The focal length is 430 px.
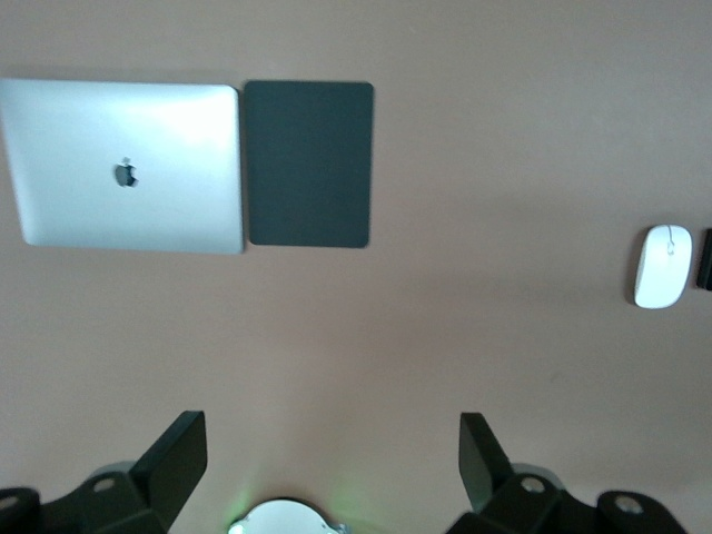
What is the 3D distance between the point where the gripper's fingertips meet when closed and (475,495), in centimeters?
5.7

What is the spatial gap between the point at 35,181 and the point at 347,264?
427 mm

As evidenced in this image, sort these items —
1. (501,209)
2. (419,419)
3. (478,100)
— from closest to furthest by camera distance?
(478,100), (501,209), (419,419)

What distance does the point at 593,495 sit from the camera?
679mm

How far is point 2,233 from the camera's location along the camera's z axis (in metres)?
0.59

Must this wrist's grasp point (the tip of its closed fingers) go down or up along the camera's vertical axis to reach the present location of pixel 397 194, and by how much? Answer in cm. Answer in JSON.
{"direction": "up", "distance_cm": 16.3}

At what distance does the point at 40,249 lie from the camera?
59.3 centimetres

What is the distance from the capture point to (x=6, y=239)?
1.936ft

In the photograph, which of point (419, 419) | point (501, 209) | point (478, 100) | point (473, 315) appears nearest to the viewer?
point (478, 100)

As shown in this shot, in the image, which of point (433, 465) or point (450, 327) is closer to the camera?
point (450, 327)

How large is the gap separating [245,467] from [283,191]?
442 millimetres

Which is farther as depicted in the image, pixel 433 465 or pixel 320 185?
pixel 433 465

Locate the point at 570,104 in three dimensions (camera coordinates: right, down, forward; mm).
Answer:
(258, -205, 524)

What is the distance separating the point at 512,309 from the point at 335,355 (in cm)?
25.8

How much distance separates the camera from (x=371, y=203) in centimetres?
56.3

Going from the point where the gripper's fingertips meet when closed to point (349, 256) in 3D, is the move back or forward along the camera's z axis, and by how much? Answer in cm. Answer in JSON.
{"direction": "forward", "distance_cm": 42.0}

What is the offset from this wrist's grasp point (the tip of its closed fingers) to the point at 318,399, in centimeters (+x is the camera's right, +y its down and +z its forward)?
(-5.1, 13.0, 48.2)

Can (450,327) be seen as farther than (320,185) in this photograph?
Yes

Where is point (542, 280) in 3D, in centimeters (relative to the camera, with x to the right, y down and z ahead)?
(24.9, 1.2, 58.6)

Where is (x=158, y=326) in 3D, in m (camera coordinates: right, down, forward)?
(-0.291, 0.079, 0.621)

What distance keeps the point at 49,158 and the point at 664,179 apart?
0.79m

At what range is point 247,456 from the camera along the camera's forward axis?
678 mm

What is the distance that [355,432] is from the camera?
660 mm

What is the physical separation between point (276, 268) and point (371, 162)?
0.625 ft

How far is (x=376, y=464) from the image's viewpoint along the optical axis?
67.5cm

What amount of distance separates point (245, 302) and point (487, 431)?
512mm

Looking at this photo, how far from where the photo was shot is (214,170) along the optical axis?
54.9 centimetres
